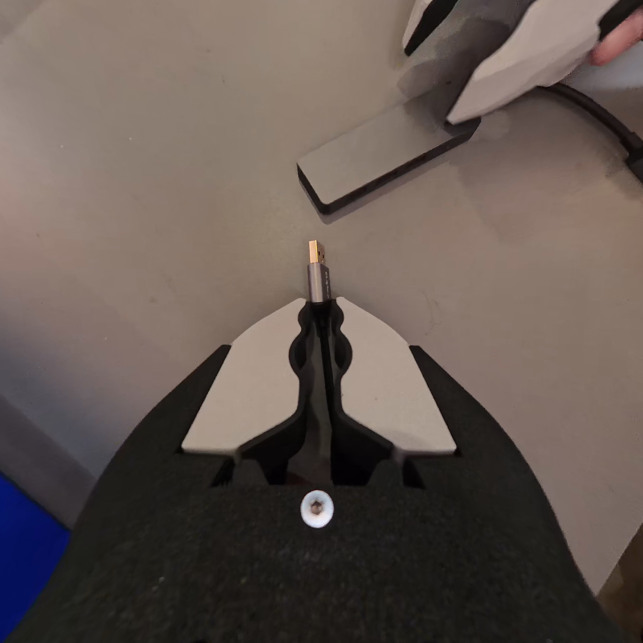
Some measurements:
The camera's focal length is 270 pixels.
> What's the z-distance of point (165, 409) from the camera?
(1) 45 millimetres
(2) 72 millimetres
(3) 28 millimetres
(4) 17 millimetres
(2) 72 millimetres
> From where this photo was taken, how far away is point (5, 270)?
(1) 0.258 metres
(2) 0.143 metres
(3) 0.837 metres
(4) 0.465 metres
(2) 0.143 metres
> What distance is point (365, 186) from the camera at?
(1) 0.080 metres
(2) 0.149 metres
(2) 0.149 metres
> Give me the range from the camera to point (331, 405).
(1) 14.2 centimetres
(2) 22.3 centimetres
(1) 14.2 centimetres
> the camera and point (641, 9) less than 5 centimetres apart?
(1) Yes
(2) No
(2) No
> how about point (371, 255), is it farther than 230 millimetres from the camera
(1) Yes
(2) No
(2) No
